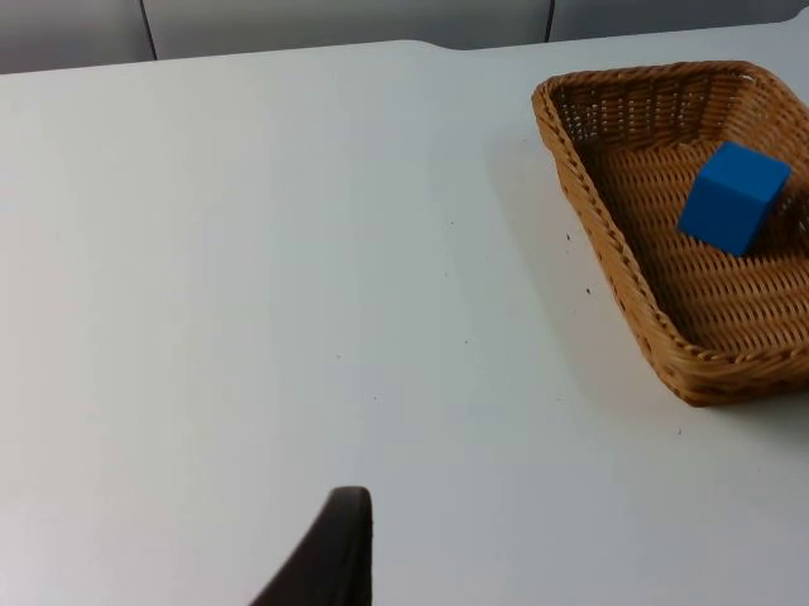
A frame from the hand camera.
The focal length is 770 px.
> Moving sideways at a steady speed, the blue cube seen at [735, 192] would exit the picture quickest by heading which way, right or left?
Right
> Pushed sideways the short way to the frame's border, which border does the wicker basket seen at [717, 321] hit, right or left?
Right
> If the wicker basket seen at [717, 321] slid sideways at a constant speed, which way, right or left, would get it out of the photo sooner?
Right
